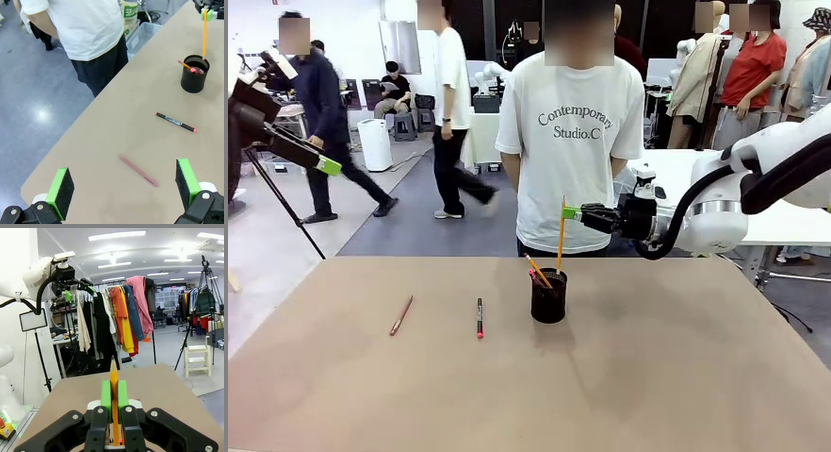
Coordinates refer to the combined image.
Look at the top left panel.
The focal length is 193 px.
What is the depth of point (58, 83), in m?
1.991
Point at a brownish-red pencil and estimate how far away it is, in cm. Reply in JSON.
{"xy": [138, 170], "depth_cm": 52.9}
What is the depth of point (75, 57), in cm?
90.2
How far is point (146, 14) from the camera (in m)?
2.038
